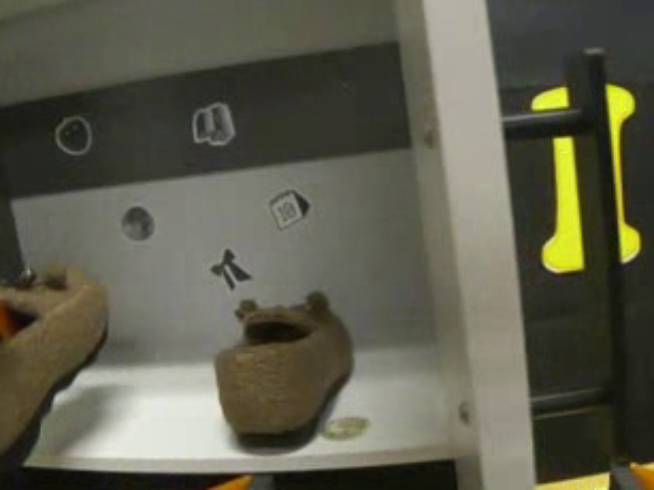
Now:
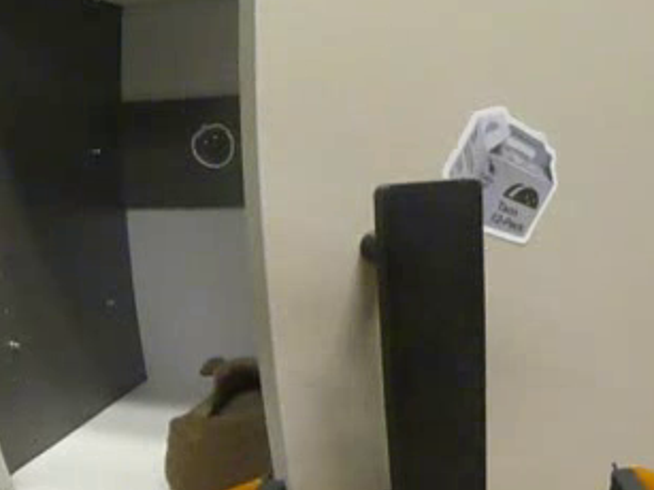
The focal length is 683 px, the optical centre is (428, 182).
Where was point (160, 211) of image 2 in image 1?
[41, 197]
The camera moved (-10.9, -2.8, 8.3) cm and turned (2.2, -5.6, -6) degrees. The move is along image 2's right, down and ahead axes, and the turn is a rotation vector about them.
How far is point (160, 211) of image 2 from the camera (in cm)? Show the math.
Same point in image 1: (41, 197)
Lens distortion: too large to triangulate
Depth by eye ≈ 66.1 cm
